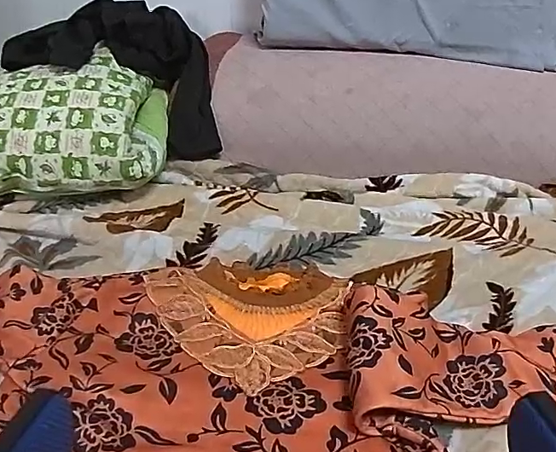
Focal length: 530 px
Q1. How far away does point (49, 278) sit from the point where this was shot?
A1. The depth is 64 cm.

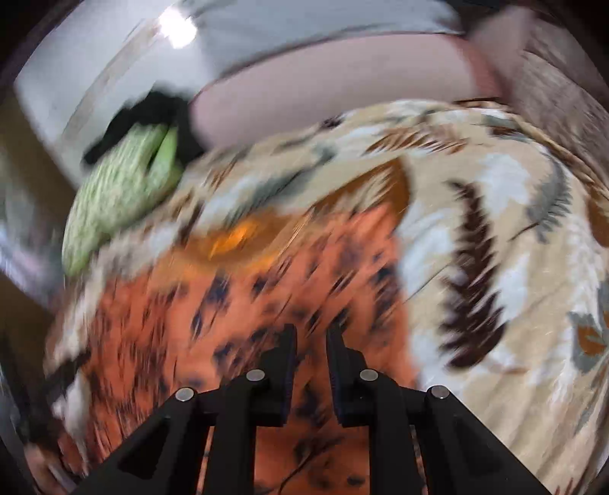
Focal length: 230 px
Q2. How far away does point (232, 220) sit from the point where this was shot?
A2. The depth is 32 cm.

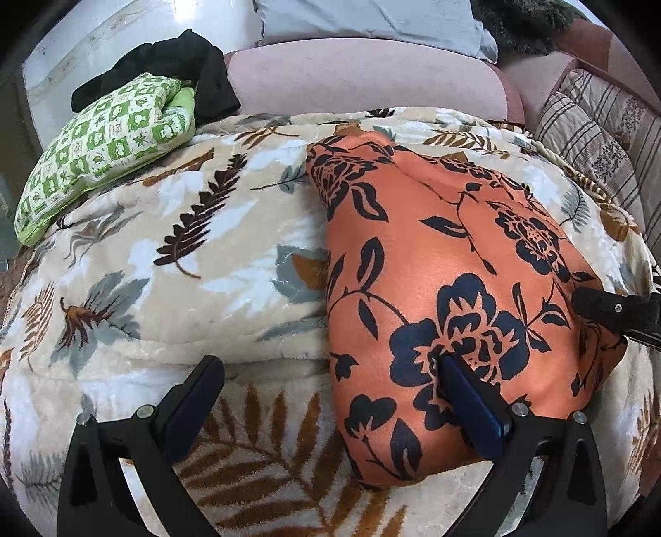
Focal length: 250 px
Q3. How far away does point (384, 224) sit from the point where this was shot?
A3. The depth is 13 cm.

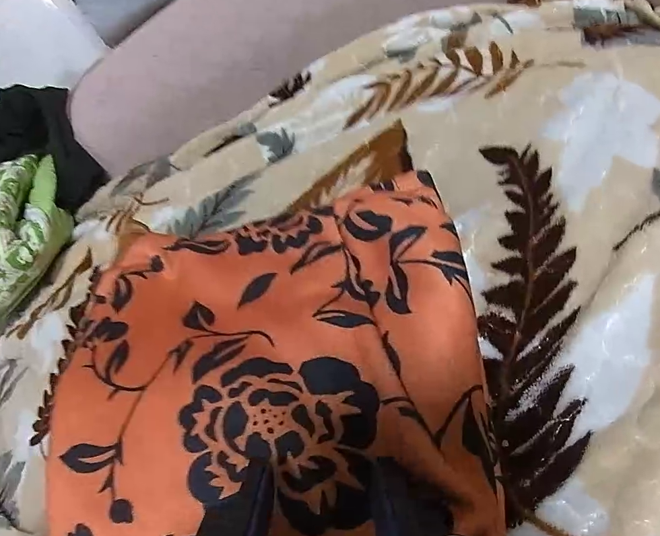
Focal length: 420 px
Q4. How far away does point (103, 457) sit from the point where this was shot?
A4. The depth is 14 cm.

